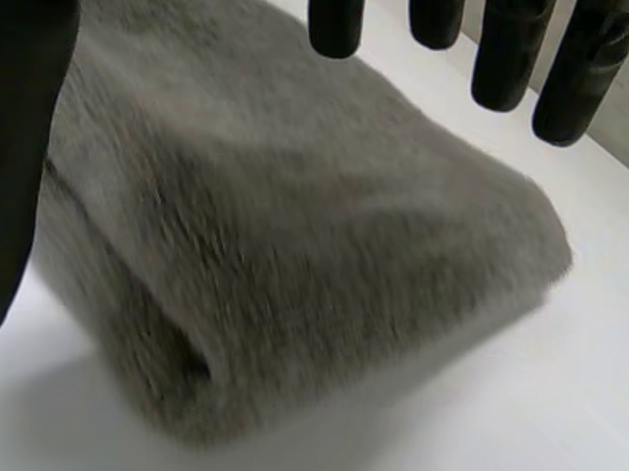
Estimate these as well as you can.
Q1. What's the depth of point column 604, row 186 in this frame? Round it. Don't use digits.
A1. fifty-seven centimetres

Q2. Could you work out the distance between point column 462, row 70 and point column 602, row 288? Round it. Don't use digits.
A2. twenty-seven centimetres

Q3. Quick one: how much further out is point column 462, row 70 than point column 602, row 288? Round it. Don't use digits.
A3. seventeen centimetres

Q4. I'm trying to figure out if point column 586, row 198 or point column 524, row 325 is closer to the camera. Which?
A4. point column 524, row 325

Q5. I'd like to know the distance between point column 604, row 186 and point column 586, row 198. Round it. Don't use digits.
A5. four centimetres

